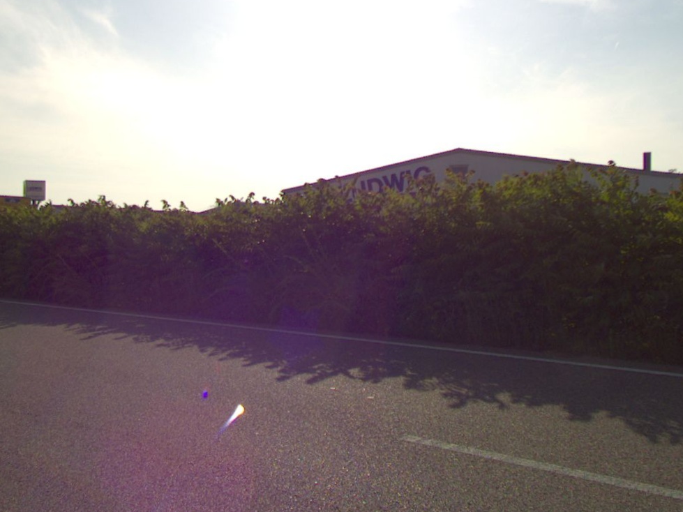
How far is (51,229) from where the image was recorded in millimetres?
15948

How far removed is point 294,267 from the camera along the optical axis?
1180 cm

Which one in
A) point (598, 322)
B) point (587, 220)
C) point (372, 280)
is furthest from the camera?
point (372, 280)

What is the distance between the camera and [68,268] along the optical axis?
603 inches

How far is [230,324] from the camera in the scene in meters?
11.3

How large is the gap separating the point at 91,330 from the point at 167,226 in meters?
3.61

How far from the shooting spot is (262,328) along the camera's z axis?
35.2 ft

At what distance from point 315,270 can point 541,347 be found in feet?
11.9

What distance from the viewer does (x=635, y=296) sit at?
891 cm

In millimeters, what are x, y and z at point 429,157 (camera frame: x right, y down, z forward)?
(6630, -7496, 55128)

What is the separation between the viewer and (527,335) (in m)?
9.10

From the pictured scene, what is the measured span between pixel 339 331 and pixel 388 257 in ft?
4.41

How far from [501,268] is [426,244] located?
3.88 ft

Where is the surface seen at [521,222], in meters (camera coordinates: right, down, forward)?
(2.38, -0.44, 9.78)

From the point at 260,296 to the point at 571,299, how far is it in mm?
5208

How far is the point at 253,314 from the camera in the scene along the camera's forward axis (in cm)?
1160

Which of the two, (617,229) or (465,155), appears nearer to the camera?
(617,229)

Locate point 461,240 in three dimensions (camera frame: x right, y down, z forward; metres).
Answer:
(1.65, -0.22, 10.14)

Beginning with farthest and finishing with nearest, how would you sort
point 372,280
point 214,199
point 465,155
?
point 465,155
point 214,199
point 372,280

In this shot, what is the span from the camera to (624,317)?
29.3 feet

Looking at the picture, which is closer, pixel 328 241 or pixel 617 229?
pixel 617 229

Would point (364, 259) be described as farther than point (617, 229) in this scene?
Yes

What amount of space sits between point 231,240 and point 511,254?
16.8 ft
